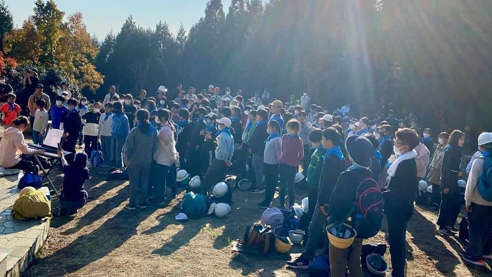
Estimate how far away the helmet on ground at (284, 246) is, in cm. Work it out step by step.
Edge pixels: (274, 244), (293, 244)
True size ≈ 29.5 cm
Size in the image = 293 − 274 = 19 px
Focal length ≈ 360 px
Distance = focal length × true size ÷ size in the image = 360 × 29.5 ÷ 19 = 558.9 cm
